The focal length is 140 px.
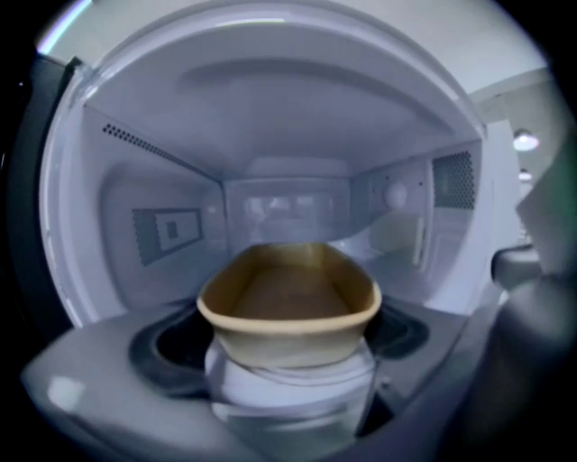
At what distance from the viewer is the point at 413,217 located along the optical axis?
0.458 ft

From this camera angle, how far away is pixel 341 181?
292 millimetres

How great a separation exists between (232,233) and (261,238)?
67mm

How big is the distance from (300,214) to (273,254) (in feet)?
0.546

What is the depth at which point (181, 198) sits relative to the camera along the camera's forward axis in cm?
15.3

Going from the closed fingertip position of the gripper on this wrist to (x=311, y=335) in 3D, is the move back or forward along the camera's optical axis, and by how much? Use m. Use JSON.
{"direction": "back", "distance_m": 0.062}

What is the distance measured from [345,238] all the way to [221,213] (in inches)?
11.35

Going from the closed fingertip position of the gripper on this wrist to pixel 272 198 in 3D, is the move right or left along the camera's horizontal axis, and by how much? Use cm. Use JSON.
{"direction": "left", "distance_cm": 4.5}

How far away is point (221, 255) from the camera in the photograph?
257 millimetres

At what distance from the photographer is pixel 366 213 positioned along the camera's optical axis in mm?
241

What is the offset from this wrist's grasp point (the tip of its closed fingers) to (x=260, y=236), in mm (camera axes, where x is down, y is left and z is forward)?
(-41, 75, 190)

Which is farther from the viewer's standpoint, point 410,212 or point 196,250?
point 196,250

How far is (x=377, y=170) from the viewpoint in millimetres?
196

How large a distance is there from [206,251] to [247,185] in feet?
0.510

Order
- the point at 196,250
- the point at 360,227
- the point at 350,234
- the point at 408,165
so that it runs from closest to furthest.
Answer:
1. the point at 408,165
2. the point at 196,250
3. the point at 360,227
4. the point at 350,234

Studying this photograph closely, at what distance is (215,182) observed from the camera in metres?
0.235

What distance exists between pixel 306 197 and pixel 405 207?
0.631 feet

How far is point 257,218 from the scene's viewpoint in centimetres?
29.2

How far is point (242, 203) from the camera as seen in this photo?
0.917ft

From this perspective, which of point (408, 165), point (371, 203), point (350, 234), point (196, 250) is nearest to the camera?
point (408, 165)

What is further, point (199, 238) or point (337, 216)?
point (337, 216)

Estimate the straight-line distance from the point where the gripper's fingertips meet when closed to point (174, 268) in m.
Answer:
0.154

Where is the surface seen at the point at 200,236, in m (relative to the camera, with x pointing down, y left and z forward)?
(0.010, 0.154, 0.210)

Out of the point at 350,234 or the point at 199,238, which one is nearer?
the point at 199,238

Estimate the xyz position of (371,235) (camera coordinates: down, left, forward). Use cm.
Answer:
(0.9, -15.0, 22.8)

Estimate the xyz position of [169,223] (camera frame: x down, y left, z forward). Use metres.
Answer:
(-0.010, 0.148, 0.134)

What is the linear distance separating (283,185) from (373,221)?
0.634 feet
